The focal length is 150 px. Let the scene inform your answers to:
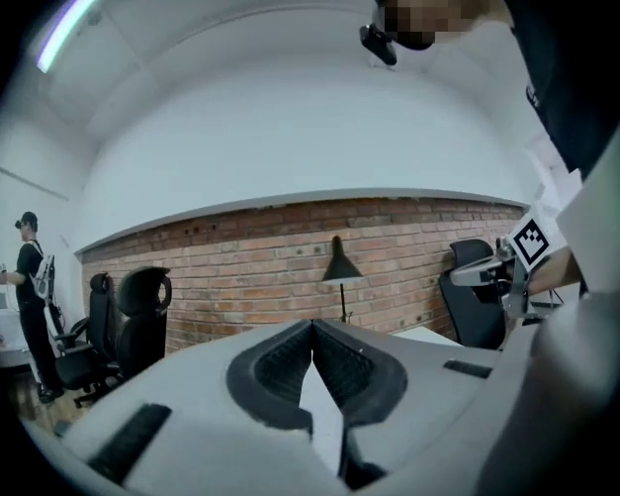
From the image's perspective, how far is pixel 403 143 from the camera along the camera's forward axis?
63.5 centimetres

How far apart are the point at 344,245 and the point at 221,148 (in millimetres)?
809

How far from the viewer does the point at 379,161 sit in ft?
2.02

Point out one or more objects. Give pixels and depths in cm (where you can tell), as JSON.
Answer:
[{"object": "brick wall", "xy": [250, 250], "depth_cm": 70.5}, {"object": "person", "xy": [30, 292]}]

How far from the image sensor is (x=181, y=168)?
62.0 cm

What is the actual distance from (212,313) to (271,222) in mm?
569

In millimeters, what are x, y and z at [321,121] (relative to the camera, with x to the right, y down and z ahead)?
(62, -673, 649)

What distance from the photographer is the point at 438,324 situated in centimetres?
64.1

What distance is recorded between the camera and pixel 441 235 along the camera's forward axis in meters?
0.72

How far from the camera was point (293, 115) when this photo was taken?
0.66 metres

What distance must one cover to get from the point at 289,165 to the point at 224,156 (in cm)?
34.8

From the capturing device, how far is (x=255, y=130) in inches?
25.28

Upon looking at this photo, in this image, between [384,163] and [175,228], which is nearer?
[384,163]

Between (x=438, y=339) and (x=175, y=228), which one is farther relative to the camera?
(x=175, y=228)

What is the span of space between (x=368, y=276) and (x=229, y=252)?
69.7 cm

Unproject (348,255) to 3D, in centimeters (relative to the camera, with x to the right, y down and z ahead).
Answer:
(18.5, 3.8, 70.1)

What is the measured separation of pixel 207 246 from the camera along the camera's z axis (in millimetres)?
709

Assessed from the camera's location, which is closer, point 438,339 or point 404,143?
point 438,339
